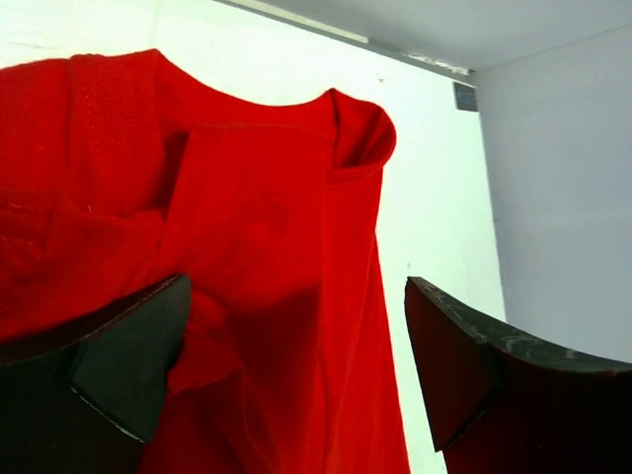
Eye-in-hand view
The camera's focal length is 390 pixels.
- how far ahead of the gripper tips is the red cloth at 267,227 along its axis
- 0.024 meters
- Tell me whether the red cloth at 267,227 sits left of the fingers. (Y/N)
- Y
